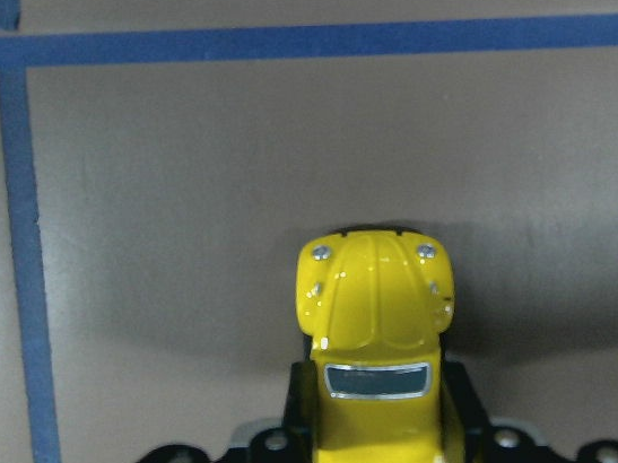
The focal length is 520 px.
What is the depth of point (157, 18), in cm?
17.1
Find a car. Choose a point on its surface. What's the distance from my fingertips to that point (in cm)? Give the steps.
Where the fingertips would meet: at (382, 389), depth ~ 16.0 cm
Car: at (375, 287), depth ~ 15.0 cm
Ahead = object depth - fingertip depth = 15.0 - 16.0 = -1.0 cm
Right of the fingertips ~ -0.3 cm
Down from the fingertips ~ -3.3 cm
Distance = sqrt(ahead**2 + right**2 + down**2) = sqrt((-1.0)**2 + (-0.3)**2 + (-3.3)**2) = 3.5 cm
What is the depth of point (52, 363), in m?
0.184
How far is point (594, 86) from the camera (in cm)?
17.1
